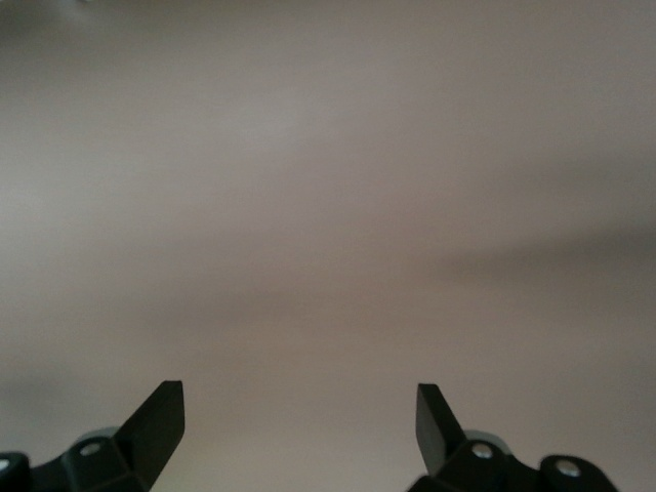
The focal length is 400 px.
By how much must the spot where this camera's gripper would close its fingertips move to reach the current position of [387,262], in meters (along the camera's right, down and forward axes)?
(0.077, -0.042, 0.298)

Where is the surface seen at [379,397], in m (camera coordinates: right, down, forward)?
(0.064, 0.196, 0.518)

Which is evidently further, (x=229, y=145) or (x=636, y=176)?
(x=229, y=145)

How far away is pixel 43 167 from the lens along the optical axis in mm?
567

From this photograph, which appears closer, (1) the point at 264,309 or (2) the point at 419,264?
(2) the point at 419,264

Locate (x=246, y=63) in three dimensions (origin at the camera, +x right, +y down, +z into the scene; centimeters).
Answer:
(-9.4, -20.6, 44.1)

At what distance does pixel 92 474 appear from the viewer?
95 mm

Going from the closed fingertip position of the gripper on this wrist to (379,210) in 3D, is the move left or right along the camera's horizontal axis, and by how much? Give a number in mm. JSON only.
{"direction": "right", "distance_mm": 66}

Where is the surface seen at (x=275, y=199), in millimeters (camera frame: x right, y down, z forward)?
(-67, -58, 478)

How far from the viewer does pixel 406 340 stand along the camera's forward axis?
0.485 m

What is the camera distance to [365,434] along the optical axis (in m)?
0.541

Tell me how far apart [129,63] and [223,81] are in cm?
13.0

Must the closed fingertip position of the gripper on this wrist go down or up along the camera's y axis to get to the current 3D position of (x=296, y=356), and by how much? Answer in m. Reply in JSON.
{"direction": "down", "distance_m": 0.087}

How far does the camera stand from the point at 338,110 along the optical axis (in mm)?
428

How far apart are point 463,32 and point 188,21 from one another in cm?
30.1

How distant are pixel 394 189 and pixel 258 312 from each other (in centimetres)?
24.4

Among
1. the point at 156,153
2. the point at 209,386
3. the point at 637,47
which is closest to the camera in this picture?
the point at 637,47

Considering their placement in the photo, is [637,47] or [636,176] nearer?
[637,47]

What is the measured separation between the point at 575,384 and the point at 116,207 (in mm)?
622

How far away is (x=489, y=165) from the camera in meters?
0.403

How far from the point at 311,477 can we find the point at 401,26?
1.991 feet

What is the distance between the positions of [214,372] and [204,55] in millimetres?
427

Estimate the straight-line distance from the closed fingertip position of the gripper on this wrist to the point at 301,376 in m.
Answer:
0.397

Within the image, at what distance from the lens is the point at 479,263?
1.424ft

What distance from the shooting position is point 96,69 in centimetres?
49.4

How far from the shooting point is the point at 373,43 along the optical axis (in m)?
0.399

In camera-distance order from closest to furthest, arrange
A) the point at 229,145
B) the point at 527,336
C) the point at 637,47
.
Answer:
the point at 637,47
the point at 527,336
the point at 229,145
